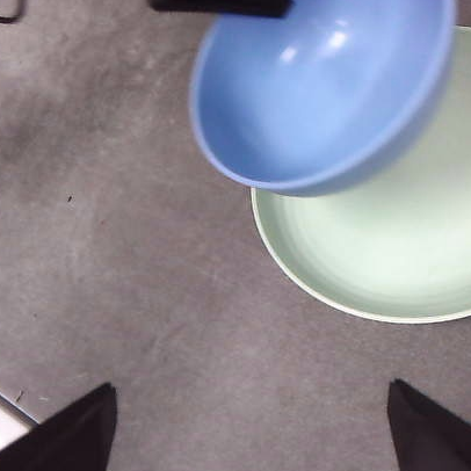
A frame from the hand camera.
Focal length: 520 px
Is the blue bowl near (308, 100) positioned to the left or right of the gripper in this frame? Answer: My answer: right.
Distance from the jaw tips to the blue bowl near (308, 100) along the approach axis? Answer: About 8 inches, forward only.
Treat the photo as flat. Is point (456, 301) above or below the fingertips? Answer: Point (456, 301) appears above the fingertips in the photo.
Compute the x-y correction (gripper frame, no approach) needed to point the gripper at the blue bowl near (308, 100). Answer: You'd move 1 inch right and 2 inches up.
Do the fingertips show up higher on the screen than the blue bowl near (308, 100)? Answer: No.
